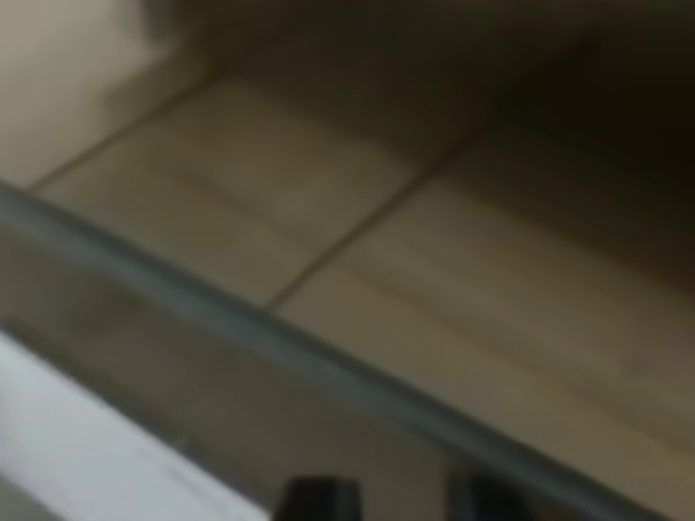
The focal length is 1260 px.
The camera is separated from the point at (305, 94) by 36 cm.
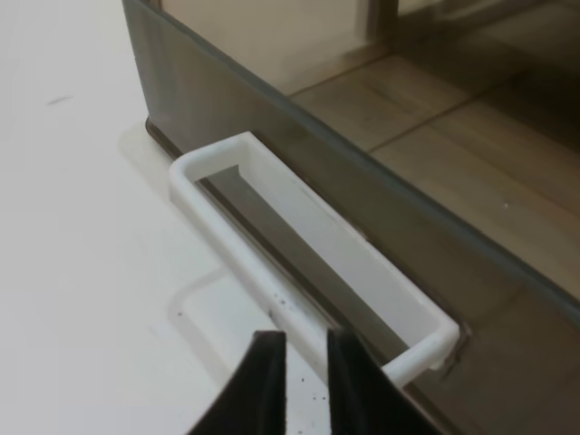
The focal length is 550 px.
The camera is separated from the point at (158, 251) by 26 cm.
